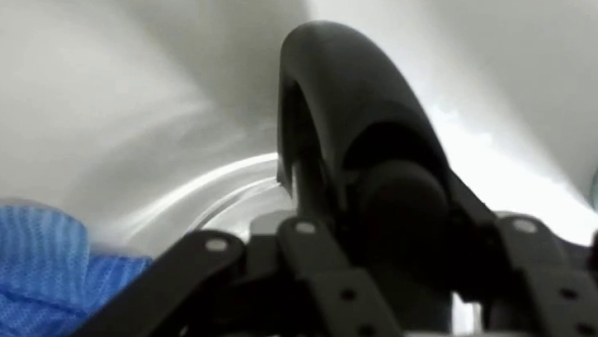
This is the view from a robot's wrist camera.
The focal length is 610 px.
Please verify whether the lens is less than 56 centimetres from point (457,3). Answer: yes
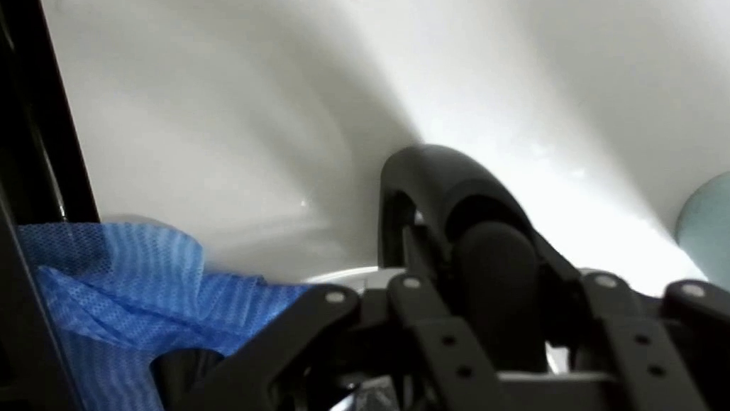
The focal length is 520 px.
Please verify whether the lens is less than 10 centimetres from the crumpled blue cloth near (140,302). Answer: no
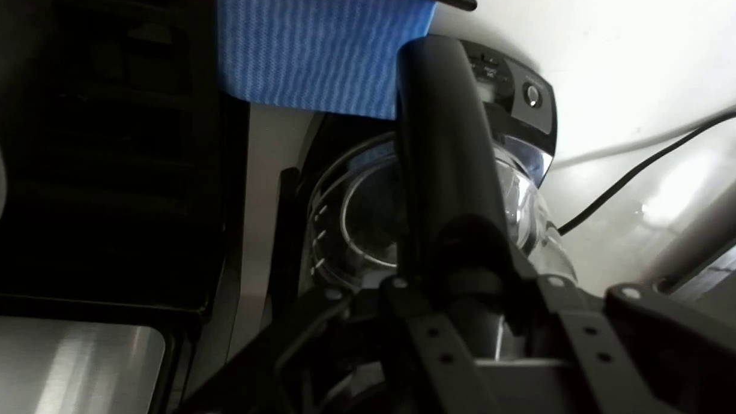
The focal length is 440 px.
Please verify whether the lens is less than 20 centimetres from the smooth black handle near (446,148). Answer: yes
